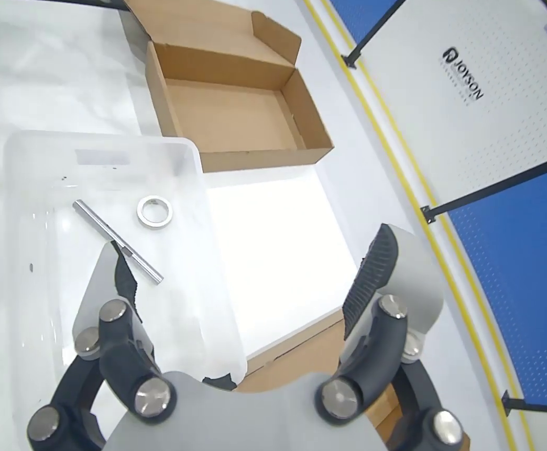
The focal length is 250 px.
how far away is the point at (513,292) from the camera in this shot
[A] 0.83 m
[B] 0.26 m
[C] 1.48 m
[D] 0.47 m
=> [C] 1.48 m
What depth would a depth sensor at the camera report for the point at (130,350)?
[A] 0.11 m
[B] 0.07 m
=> [B] 0.07 m
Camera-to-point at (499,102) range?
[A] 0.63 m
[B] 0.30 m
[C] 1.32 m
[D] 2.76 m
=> [C] 1.32 m
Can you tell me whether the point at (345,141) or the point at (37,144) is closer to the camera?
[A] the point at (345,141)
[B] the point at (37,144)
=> [B] the point at (37,144)
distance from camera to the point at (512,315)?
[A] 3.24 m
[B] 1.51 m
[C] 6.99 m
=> [B] 1.51 m
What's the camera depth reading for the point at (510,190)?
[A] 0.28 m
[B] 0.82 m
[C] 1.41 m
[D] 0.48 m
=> [C] 1.41 m
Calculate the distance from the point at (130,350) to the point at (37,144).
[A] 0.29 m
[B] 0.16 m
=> [A] 0.29 m
